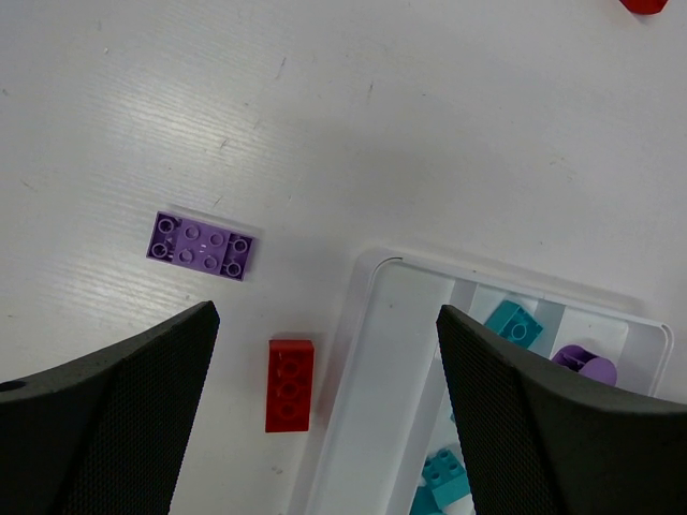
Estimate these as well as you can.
Scanning the photo from its left edge to its right, does the centre come before or after the purple lego at column 191, row 244?
=> after
If objects in the photo were listed from top to bottom, which of the red lego at column 292, row 356 or the purple lego at column 191, row 244 would come later?
=> the red lego
